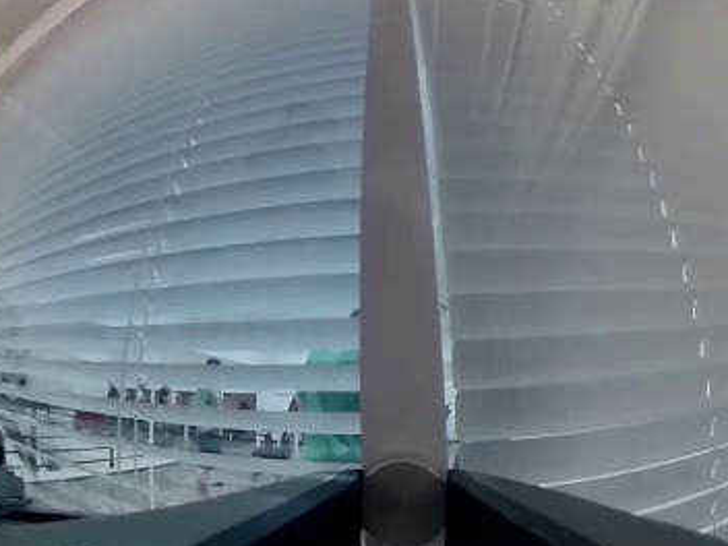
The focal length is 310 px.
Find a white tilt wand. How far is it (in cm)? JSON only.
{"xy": [396, 207], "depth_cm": 10.9}
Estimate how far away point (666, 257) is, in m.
0.160
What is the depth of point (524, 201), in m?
0.171
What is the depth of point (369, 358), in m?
0.103
